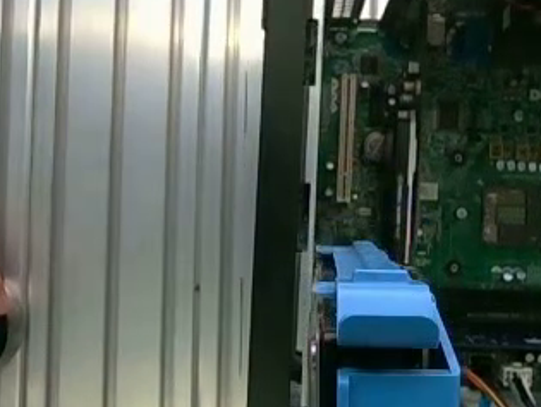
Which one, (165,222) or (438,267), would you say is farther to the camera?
(165,222)

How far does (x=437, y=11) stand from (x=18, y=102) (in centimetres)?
29.6

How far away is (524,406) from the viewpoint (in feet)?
1.362

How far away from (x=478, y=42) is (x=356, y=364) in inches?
14.26

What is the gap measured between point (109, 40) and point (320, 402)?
417mm

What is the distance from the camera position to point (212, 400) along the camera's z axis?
1.591ft

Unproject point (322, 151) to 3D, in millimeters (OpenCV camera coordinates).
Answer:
(35, -35, 456)

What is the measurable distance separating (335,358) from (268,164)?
0.189 m

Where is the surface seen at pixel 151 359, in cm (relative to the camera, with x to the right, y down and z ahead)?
(-8.2, 10.9, 48.7)

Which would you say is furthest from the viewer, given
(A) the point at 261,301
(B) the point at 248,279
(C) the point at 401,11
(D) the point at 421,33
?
(B) the point at 248,279

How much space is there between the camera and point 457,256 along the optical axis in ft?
1.497

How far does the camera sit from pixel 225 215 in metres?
0.486

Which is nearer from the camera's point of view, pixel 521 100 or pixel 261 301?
pixel 261 301

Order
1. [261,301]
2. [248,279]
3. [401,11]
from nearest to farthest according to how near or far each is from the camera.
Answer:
[261,301] < [401,11] < [248,279]

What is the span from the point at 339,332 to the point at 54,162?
1.351 ft

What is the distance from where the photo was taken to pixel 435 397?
115 mm

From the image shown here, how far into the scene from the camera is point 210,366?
48.5 centimetres

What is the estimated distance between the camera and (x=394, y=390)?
4.53 inches

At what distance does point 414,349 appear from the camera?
11.9 cm

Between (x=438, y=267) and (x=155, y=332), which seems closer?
(x=438, y=267)

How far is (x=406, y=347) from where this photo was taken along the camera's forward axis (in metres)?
0.117

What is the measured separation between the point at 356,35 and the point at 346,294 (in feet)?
1.193

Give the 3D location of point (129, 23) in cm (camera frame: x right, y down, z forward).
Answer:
(-10.0, -12.8, 48.9)
